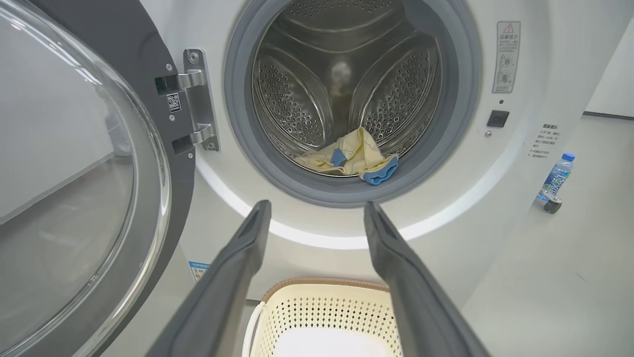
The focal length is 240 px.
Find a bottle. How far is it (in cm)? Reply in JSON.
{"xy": [560, 172], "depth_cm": 94.2}
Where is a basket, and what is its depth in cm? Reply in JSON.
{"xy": [322, 316], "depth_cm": 49.3}
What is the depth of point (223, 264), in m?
0.073
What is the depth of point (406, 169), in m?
0.365
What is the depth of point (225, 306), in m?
0.064
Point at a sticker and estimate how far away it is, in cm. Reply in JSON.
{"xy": [507, 28], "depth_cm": 25.1}
